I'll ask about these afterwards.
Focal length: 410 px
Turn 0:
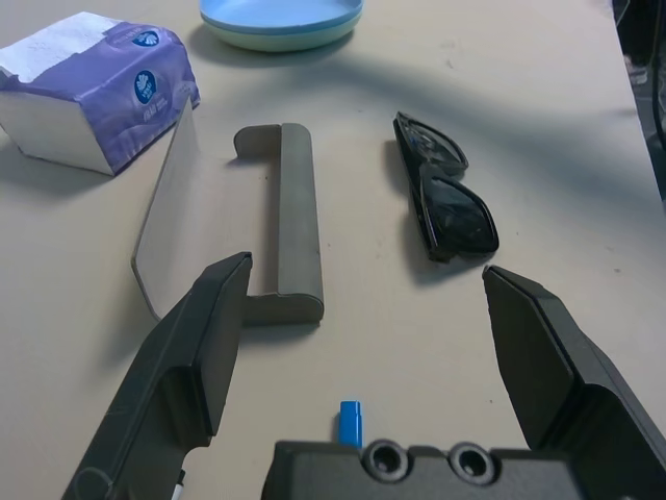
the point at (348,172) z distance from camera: 312 millimeters
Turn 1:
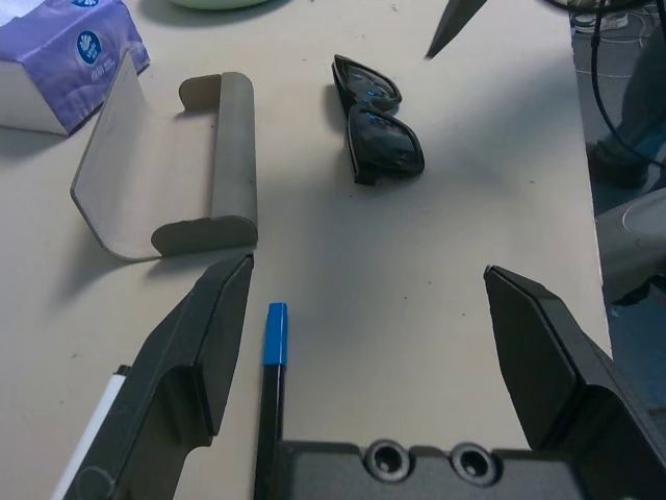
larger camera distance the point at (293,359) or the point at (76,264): the point at (76,264)
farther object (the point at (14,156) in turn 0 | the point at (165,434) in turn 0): the point at (14,156) in turn 0
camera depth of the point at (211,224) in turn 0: 276 millimeters
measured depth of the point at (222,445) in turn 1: 177 millimeters
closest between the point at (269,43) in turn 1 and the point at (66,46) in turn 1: the point at (66,46) in turn 1
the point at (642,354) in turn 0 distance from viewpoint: 207 millimeters
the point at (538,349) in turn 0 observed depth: 94 millimeters
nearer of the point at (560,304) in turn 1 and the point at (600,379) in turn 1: the point at (600,379) in turn 1
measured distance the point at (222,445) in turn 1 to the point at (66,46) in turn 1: 315 millimeters
